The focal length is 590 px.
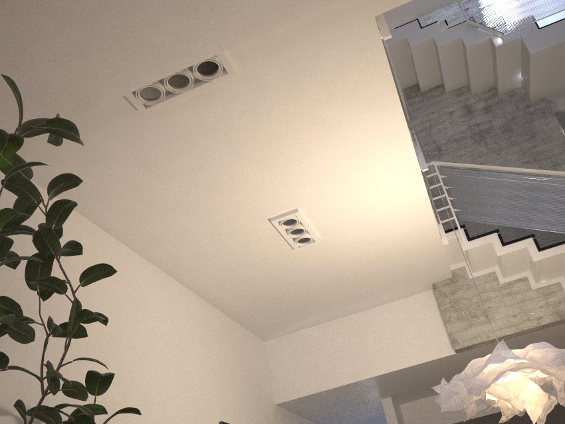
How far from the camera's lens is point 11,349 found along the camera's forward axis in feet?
10.8

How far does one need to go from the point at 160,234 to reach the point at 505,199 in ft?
11.7

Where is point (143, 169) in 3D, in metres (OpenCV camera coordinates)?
(-0.98, -0.30, 4.17)

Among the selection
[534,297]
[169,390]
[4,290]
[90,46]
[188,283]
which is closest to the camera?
[90,46]

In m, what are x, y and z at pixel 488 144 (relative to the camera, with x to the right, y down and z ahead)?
(2.60, -0.85, 7.47)

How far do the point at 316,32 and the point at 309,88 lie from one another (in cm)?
44

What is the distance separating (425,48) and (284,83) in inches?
172

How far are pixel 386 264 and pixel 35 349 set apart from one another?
12.4ft

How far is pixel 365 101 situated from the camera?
3992 mm

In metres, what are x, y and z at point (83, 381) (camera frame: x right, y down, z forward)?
(-1.30, 1.10, 3.79)

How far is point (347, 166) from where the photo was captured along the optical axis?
4.59 metres

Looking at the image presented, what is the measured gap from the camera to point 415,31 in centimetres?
751

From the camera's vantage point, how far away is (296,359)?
726cm

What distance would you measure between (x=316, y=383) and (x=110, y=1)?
5.32 m

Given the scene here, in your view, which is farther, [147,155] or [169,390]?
[169,390]

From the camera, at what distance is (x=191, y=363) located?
5.34 metres

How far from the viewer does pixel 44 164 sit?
8.05ft

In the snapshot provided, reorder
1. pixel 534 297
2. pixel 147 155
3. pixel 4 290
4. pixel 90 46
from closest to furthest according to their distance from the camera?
pixel 90 46
pixel 4 290
pixel 147 155
pixel 534 297

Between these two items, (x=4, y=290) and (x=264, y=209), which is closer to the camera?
(x=4, y=290)

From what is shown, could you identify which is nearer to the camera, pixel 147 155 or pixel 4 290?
pixel 4 290

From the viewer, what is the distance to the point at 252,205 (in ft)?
15.8

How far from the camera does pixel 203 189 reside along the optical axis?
4.50 m

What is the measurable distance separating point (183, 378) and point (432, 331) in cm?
314
